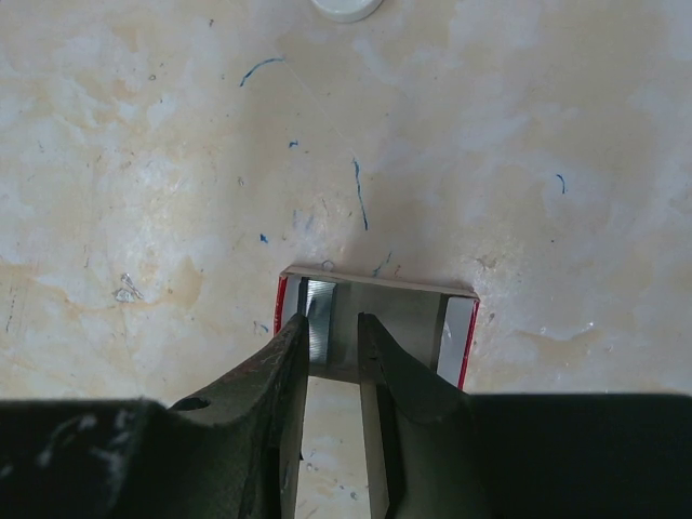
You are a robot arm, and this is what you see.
(1) Find the distance between the small silvery plate at <410, 319> and the counter at <140, 162>.
Solution: Approximately 11.5 cm
(2) distance camera the small silvery plate at <410, 319>
Solution: Approximately 15.0 cm
(3) what is distance of the counter at <140, 162> to the camera
Solution: Approximately 15.7 cm
